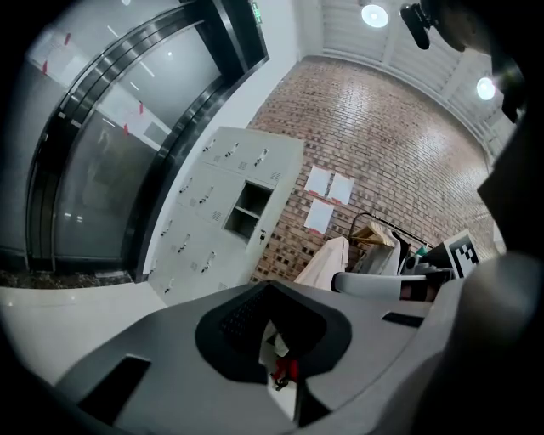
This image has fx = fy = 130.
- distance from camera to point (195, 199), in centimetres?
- 100.6 centimetres
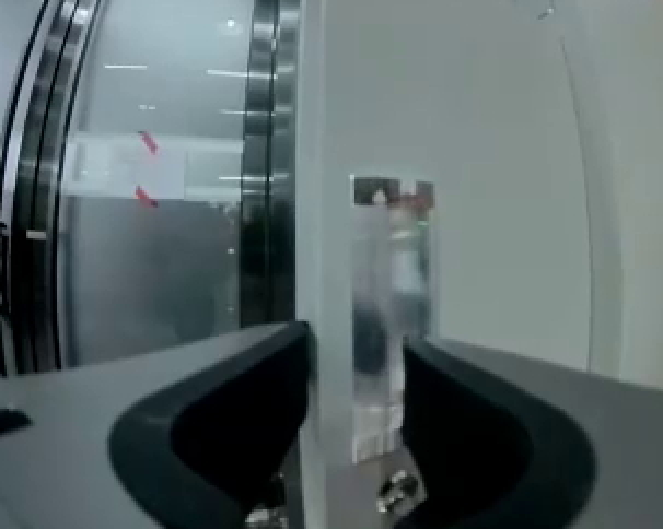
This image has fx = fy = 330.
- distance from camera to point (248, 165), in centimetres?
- 121.3 centimetres
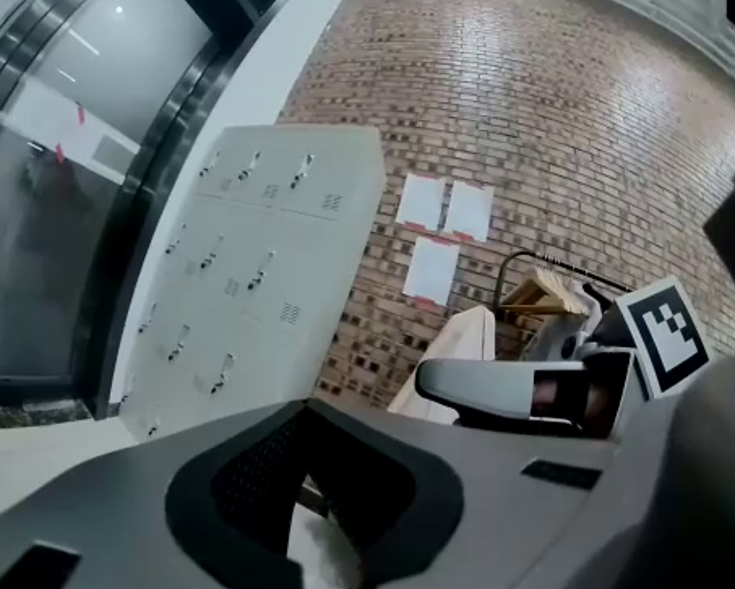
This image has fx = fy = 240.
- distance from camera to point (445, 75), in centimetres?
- 136.6 centimetres
